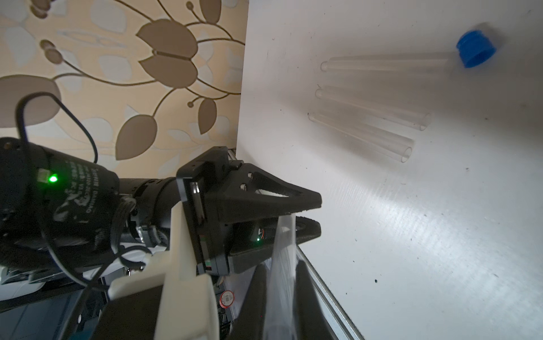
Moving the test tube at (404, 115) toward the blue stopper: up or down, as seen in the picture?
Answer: up
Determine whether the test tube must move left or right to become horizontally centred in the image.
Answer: left
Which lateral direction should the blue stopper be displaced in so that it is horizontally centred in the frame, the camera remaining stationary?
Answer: left
